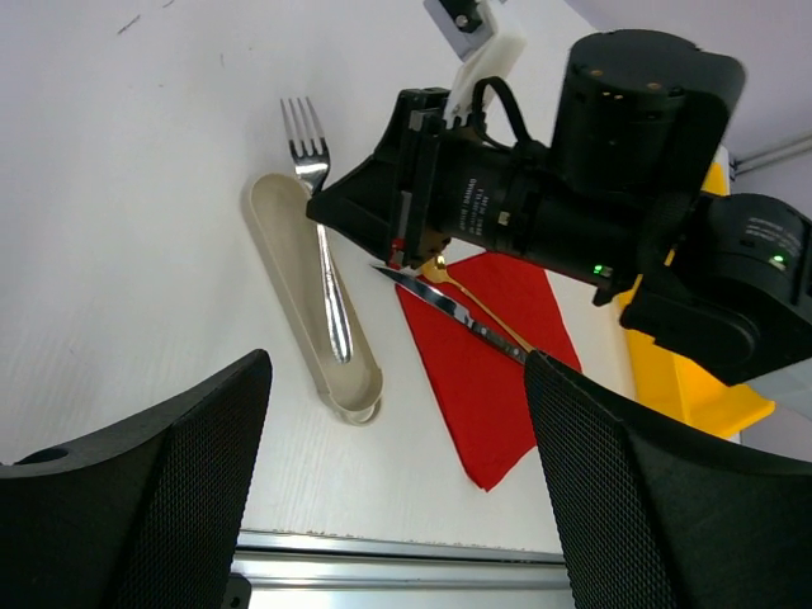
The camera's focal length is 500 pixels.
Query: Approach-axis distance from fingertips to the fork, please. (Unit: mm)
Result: ~239 mm
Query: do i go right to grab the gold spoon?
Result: yep
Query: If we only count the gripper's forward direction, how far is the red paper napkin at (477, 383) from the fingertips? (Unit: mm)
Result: ~164 mm
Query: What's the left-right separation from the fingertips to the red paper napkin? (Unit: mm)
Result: 72 mm to the right
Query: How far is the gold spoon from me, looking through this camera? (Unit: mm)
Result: ~458 mm
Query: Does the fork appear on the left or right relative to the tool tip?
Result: left
